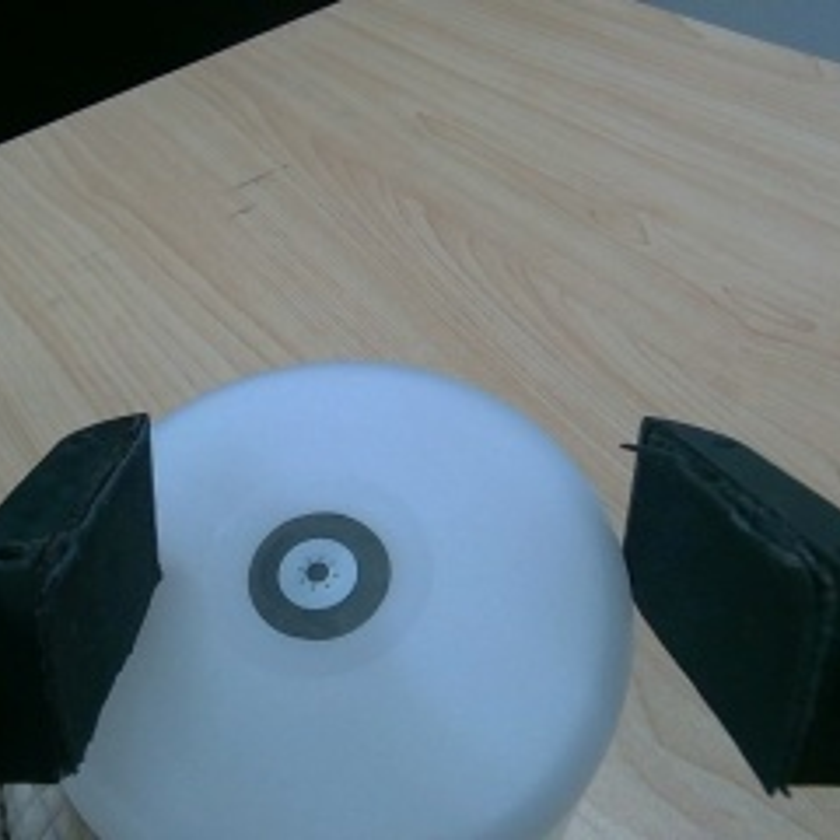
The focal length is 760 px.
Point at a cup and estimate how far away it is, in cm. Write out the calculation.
Position in the image: (358, 579)
Opposite edges: (155, 602), (628, 602)
Span in the image = 628 − 155 = 473 px
Actual span ≈ 5.5 cm
Depth = focal length × actual span / span in the image = 760 × 5.5 / 473 = 8.8 cm
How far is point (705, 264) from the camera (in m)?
0.31
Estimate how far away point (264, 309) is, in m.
0.32
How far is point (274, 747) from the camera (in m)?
0.08
